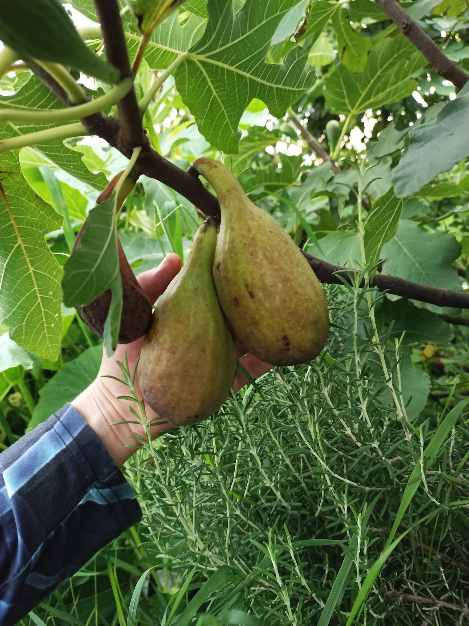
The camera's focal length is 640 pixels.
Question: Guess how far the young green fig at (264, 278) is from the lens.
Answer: 34.2 cm

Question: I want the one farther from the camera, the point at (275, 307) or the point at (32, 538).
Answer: the point at (32, 538)

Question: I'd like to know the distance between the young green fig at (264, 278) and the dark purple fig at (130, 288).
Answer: 7.7 cm

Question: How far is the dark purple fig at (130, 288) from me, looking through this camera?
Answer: 35.9 cm

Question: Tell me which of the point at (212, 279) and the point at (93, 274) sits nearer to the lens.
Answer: the point at (93, 274)

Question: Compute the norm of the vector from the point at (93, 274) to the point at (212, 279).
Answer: 9.0 cm

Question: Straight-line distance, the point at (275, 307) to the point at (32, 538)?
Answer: 23.6 cm

